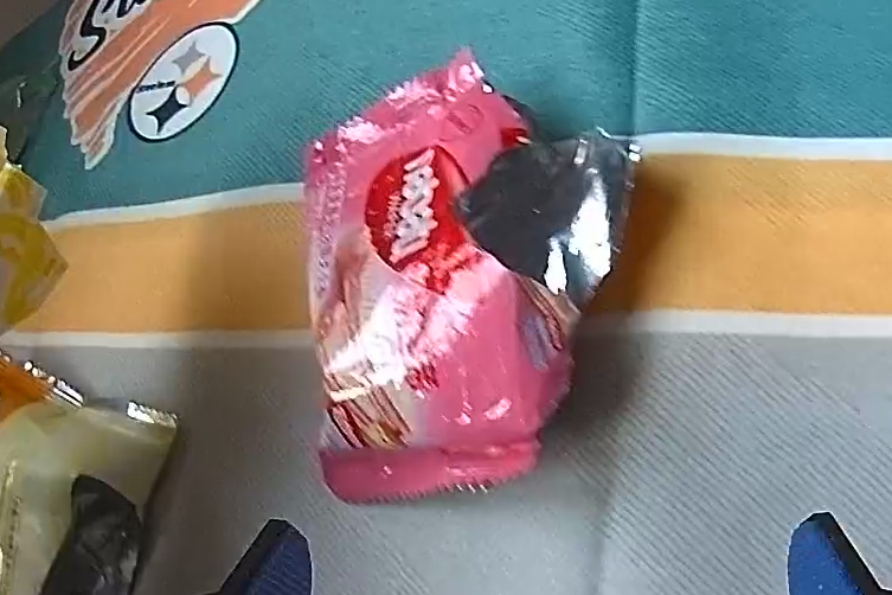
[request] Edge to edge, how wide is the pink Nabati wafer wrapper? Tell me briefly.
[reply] 3 in or so.
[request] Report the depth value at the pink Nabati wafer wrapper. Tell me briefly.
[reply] Its depth is about 6 in.
